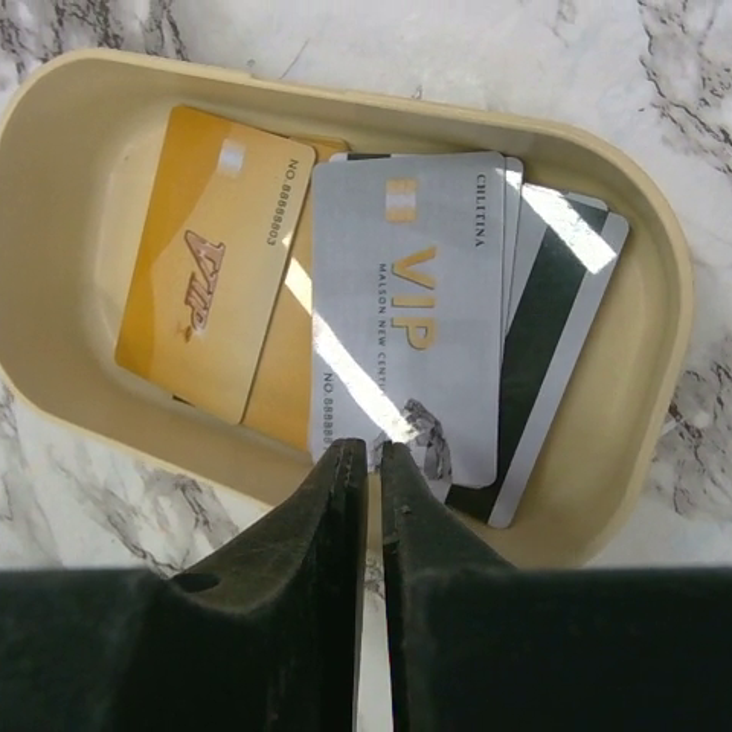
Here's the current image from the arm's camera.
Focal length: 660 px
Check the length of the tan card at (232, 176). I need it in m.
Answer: About 0.085 meters, I think.
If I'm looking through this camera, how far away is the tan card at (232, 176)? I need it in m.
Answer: Depth: 0.195 meters.
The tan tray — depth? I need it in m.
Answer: 0.196 meters, roughly.
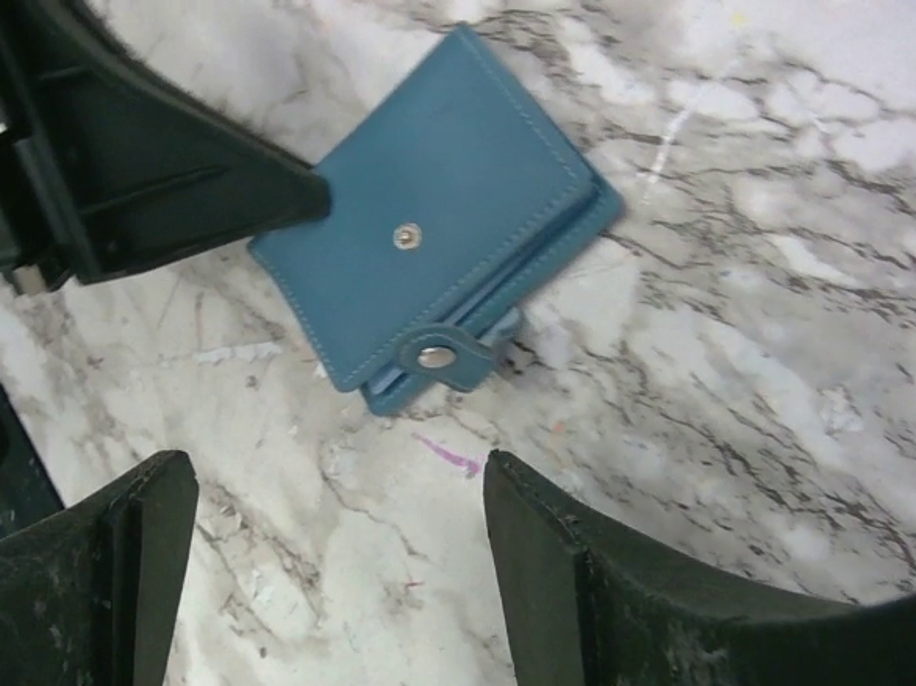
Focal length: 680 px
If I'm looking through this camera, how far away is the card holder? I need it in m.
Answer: Depth: 0.200 meters.
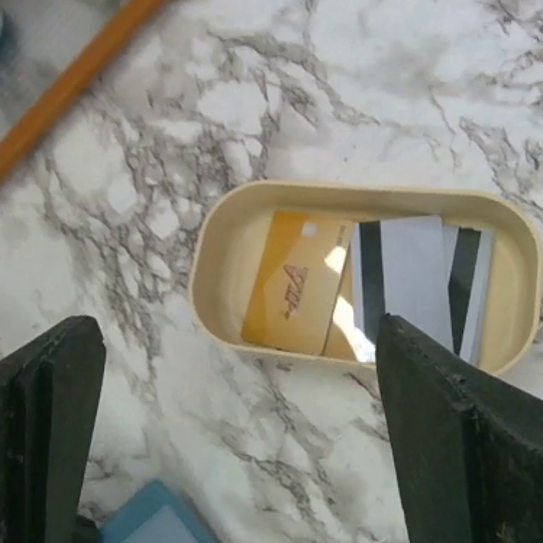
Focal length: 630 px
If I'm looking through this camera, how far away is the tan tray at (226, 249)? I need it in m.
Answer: Depth: 0.399 meters.
